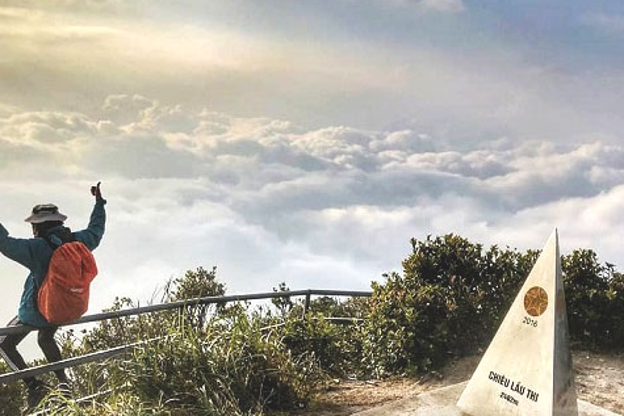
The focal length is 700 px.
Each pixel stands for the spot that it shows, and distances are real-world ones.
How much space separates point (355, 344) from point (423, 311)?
951 mm

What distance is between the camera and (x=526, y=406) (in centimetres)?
478

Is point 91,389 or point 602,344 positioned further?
point 602,344

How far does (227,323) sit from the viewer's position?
6521 millimetres

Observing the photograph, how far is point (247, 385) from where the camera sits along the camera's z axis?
5.83 m

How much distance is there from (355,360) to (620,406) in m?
2.67

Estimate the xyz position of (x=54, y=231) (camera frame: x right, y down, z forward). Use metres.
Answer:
(-2.36, 0.22, 6.28)

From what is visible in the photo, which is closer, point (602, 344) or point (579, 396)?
point (579, 396)

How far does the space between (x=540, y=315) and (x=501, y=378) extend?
1.87 ft

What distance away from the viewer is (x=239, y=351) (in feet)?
19.5

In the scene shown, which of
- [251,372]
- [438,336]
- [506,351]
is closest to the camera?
[506,351]

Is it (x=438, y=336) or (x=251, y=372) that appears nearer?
(x=251, y=372)

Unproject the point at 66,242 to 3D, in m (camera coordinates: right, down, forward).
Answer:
(-2.26, 0.31, 6.30)

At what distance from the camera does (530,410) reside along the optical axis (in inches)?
187

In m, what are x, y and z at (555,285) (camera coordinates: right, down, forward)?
(1.57, 0.51, 4.64)

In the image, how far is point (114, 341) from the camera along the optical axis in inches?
307

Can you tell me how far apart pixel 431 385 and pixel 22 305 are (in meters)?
4.00

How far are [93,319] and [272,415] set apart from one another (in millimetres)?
1854

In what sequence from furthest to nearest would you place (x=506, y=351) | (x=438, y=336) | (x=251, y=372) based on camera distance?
(x=438, y=336) > (x=251, y=372) > (x=506, y=351)

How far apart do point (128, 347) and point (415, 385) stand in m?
2.91

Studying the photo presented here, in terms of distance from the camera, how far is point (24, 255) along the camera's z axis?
235 inches

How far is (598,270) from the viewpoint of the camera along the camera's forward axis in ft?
27.4

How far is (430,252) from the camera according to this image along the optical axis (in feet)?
27.1
